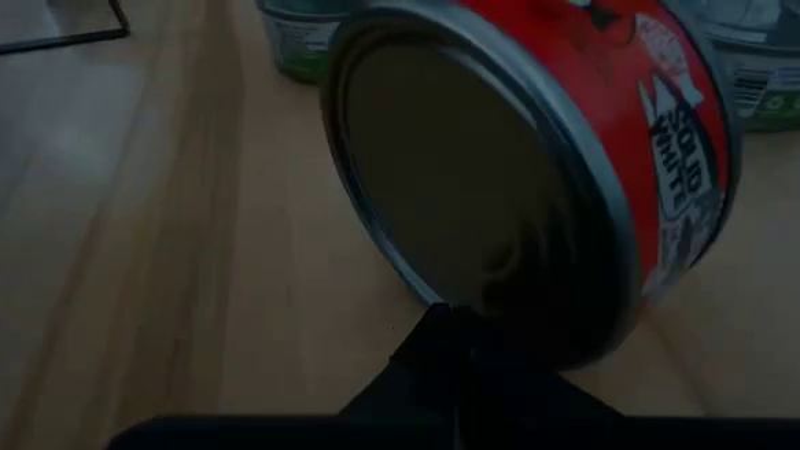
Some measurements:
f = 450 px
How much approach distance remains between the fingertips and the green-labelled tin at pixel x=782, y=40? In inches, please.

3.1in.

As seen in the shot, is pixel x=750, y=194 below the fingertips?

No.

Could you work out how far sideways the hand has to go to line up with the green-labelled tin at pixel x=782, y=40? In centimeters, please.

Right 12.0cm.

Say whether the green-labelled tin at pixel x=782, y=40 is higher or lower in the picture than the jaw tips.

Higher.

